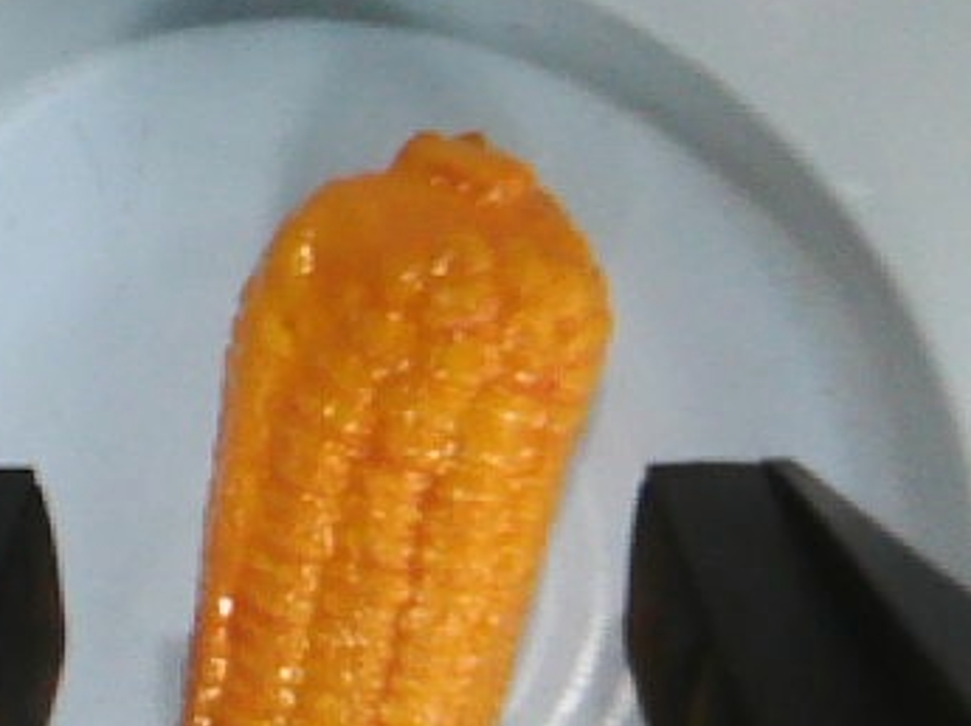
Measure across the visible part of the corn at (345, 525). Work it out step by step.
True size ~ 3.8 cm
Edges: (215, 488), (532, 579)
Size in pixels = sqrt((532 - 215)**2 + (579 - 488)**2) = 330 px
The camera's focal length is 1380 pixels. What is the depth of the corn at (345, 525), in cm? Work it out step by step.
Distance from the camera = focal length * true size / size in pixels = 1380 * 3.8 / 330 = 15.9 cm
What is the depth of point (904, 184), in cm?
18.0
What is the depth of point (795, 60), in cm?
18.1
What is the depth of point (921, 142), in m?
0.18
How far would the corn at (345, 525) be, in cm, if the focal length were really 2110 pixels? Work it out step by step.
Distance from the camera = focal length * true size / size in pixels = 2110 * 3.8 / 330 = 24.3 cm
